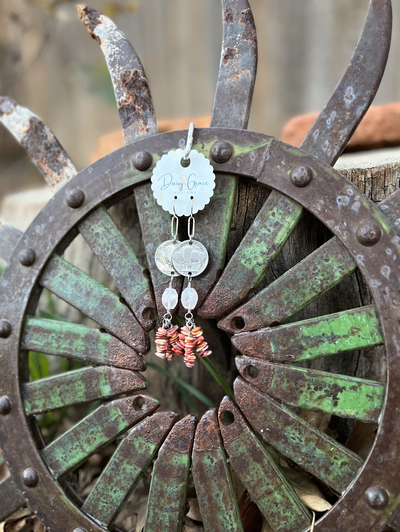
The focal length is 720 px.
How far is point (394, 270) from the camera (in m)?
0.404
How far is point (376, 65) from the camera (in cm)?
42.0
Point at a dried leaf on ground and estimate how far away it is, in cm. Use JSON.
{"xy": [307, 490], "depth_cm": 45.1}
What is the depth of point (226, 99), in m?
0.442
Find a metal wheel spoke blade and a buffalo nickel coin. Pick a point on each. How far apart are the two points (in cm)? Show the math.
Metal wheel spoke blade: pixel (313, 337), depth ≈ 41.8 cm
Buffalo nickel coin: pixel (190, 258), depth ≈ 43.4 cm
Offset in the image plane ≈ 8.6 cm
Depth offset = 43.4 - 41.8 = 1.6 cm
Total distance = √(offset in the image plane² + depth offset²) = √(8.6² + 1.6²) = 8.7 cm
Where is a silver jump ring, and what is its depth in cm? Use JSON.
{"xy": [189, 141], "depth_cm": 43.4}
